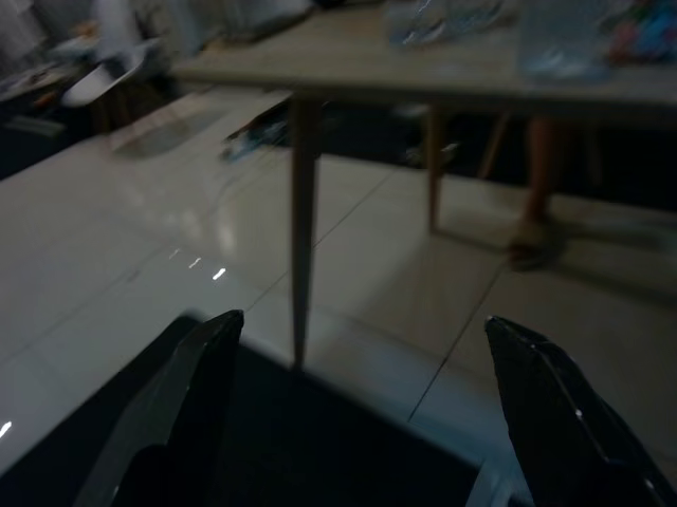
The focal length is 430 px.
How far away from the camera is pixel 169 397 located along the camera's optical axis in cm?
7.1

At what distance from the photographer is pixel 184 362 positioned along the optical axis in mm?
80

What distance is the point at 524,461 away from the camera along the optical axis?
9.0cm

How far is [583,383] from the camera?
7.6 cm

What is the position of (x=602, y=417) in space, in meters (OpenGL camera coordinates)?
(0.045, -0.029, -0.071)

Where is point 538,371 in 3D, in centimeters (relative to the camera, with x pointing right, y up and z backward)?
(4.0, -2.4, -8.4)

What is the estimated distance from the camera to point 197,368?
0.252 ft

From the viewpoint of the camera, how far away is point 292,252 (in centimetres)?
70.9

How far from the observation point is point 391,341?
2.935 ft

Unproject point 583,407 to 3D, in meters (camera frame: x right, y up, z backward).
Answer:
(0.042, -0.027, -0.072)

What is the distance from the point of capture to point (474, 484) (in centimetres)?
59.2

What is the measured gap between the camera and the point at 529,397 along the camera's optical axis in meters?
0.087
